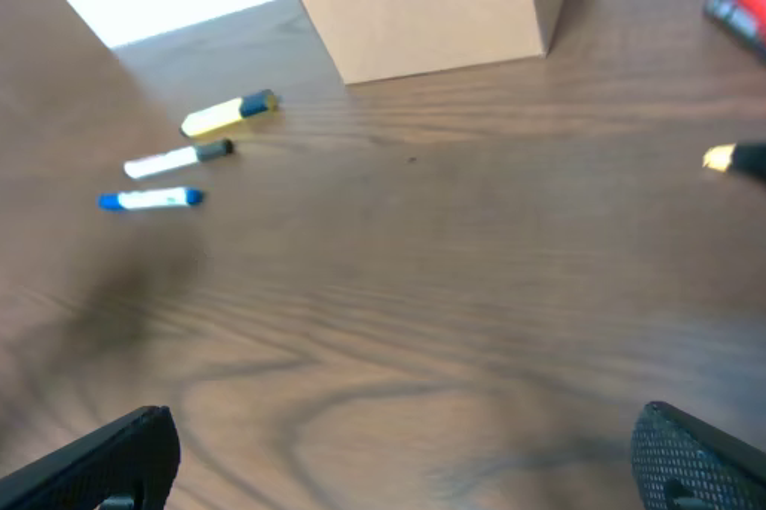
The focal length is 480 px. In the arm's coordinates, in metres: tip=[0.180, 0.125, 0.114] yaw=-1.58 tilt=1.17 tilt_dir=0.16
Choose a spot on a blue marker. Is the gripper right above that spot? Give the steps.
Blue marker: pixel (164, 198)
Going straight down, the gripper lands: below the picture
Offset right in the picture ~ -0.275 m
Offset up in the picture ~ 0.292 m
Picture right, in the arm's axes = (cos(yaw), sin(yaw)) = (cos(-1.58), sin(-1.58)) = (-0.009, -1.000)
Picture up, in the arm's axes = (-sin(yaw), cos(yaw)) = (1.000, -0.009)
Move = offset right * picture right + offset up * picture up = -0.275 * (-0.009, -1.000) + 0.292 * (1.000, -0.009) = (0.294, 0.272) m
Goal = tip + move = (0.180, 0.125) + (0.294, 0.272) = (0.474, 0.397) m
Length of the move = sqrt(0.294**2 + 0.272**2) = 0.401 m
Lined up (within 0.02 m)? 0.401 >= 0.02, so no
